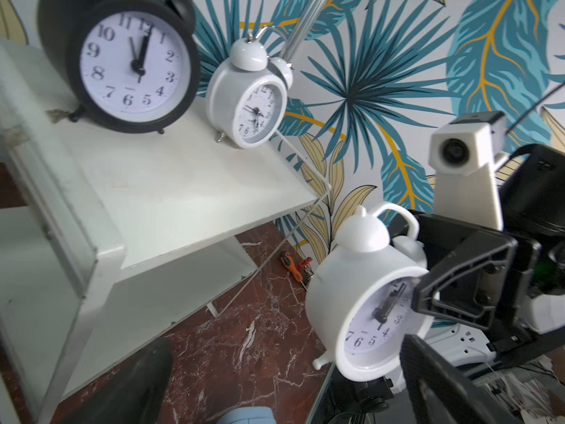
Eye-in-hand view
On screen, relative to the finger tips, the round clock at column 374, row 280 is higher.
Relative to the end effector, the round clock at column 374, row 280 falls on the right.
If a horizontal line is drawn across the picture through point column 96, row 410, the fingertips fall above it.
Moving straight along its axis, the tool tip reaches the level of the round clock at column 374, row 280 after 4.5 cm.
